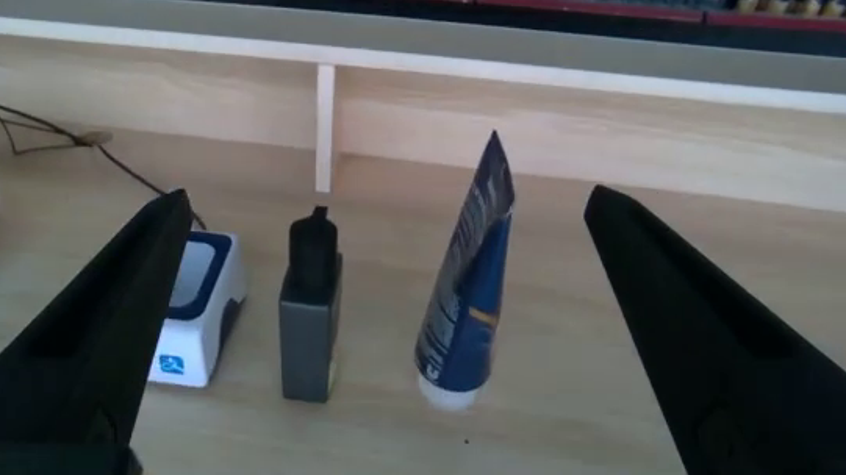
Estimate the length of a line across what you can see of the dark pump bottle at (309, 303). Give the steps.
Physical size ~ 3.6 cm
Edges: (279, 301), (338, 306)
Apparent size = sqrt((338 - 279)**2 + (306 - 301)**2) = 59 px
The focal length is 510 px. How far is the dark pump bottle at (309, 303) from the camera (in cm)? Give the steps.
Depth = focal length * physical size / apparent size = 510 * 3.6 / 59 = 31.1 cm
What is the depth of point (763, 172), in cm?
55.3
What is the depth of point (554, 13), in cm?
180.1
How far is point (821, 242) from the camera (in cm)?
51.1
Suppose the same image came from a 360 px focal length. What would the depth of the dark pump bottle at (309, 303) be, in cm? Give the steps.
Depth = focal length * physical size / apparent size = 360 * 3.6 / 59 = 22.0 cm
